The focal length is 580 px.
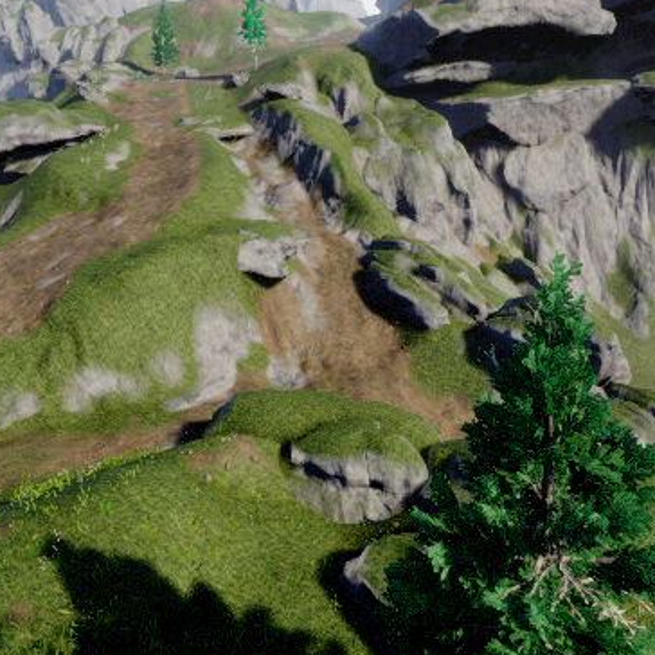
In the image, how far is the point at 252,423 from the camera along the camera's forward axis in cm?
2521

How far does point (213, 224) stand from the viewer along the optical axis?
39.0 meters

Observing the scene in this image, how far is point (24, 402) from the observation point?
93.0ft

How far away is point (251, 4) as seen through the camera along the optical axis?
63564 mm

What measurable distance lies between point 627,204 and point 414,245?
1480 inches

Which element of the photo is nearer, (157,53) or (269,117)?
(269,117)

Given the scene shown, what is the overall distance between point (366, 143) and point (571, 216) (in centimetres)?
2431

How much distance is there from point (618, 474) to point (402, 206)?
48944 mm

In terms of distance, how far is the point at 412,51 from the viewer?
6218 centimetres

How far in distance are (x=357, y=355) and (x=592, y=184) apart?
43351 millimetres

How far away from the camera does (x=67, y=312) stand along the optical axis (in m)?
30.6

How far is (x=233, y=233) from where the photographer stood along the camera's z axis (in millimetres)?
37486

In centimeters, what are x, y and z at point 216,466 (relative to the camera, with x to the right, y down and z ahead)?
(-432, 513, 2255)

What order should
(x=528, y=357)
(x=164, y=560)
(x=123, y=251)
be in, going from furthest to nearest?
(x=123, y=251) → (x=164, y=560) → (x=528, y=357)

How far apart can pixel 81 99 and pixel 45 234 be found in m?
29.2

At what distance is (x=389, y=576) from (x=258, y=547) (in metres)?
10.4

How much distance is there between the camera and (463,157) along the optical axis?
58.0 meters

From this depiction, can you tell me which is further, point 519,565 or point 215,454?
point 215,454

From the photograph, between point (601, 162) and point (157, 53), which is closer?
point (601, 162)

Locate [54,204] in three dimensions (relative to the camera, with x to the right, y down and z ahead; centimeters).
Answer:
(-2135, -963, 4204)

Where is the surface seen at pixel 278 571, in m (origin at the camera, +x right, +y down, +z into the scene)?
(-1.74, 7.67, 19.90)

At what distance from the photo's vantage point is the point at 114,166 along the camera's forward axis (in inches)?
1811

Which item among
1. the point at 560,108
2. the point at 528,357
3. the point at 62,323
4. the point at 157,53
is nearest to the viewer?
the point at 528,357
